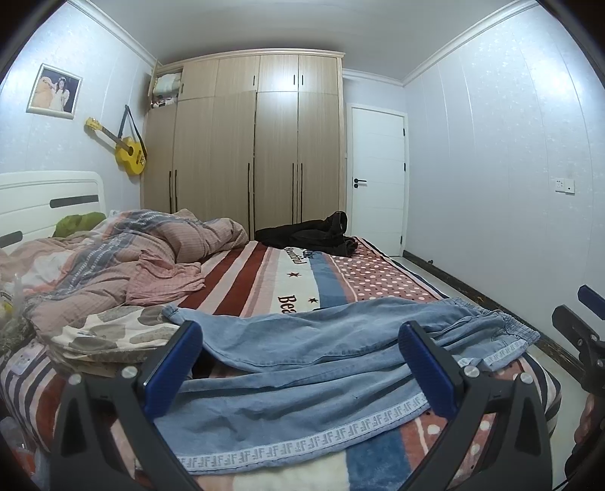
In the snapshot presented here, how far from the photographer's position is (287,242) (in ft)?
4.192

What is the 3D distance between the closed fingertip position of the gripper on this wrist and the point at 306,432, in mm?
219

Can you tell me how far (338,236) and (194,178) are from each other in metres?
1.661

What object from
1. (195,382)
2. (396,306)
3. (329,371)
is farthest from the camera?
(396,306)

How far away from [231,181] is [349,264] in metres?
1.570

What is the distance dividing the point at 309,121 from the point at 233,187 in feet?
3.200

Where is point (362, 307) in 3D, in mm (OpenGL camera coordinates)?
(143, -124, -519)

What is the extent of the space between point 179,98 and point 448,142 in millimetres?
2832

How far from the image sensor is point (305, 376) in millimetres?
321

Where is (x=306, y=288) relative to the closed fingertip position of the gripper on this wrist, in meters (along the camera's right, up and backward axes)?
(0.017, -0.074, -0.593)

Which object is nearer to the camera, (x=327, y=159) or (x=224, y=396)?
(x=224, y=396)

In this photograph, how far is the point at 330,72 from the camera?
6.047ft

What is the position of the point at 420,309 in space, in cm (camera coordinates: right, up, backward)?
(26.0, -11.9, -44.5)

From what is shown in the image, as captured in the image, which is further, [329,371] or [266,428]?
[329,371]

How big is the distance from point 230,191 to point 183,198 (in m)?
0.504

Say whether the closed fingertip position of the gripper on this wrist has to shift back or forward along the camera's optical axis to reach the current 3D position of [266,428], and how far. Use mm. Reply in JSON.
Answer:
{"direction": "forward", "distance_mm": 106}

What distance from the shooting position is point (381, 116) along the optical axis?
252.3 centimetres

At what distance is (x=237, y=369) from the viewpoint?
355 millimetres

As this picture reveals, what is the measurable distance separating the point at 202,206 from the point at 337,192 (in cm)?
134.0

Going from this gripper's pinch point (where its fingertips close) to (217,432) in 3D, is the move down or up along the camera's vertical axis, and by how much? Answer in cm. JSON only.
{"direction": "down", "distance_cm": 19.6}

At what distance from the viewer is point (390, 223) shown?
291.4 centimetres

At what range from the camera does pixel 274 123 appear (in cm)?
195.6

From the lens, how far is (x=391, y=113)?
250.8 centimetres

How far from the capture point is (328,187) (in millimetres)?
2165

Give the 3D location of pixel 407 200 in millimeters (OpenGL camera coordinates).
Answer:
(1427, 723, -2816)

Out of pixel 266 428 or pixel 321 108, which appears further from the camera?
pixel 321 108

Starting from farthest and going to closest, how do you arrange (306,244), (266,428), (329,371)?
(306,244) → (329,371) → (266,428)
